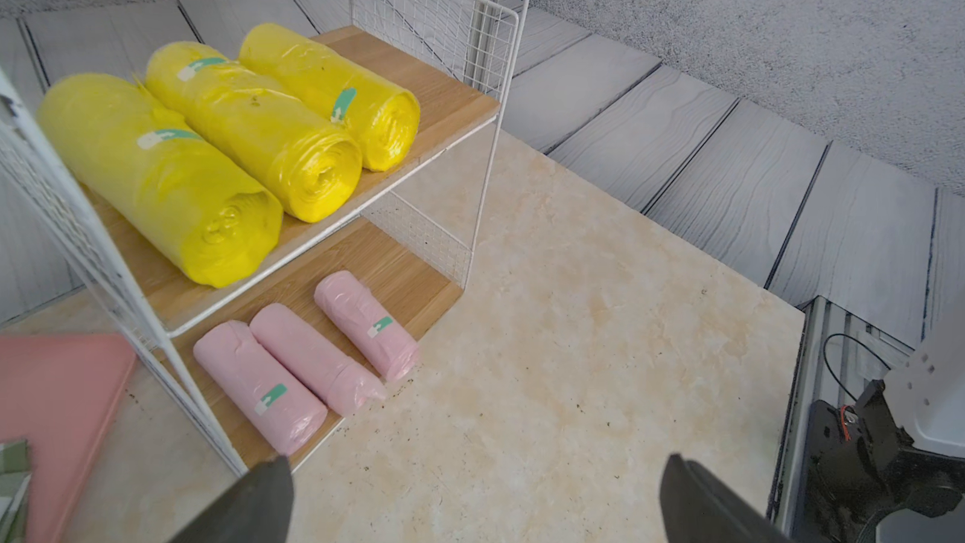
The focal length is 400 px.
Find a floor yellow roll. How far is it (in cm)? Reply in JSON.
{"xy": [203, 212], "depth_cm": 17.6}
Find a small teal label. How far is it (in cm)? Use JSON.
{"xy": [348, 93], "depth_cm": 25.1}
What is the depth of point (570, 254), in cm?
61.6
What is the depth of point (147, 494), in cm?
34.1
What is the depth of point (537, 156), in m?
0.776
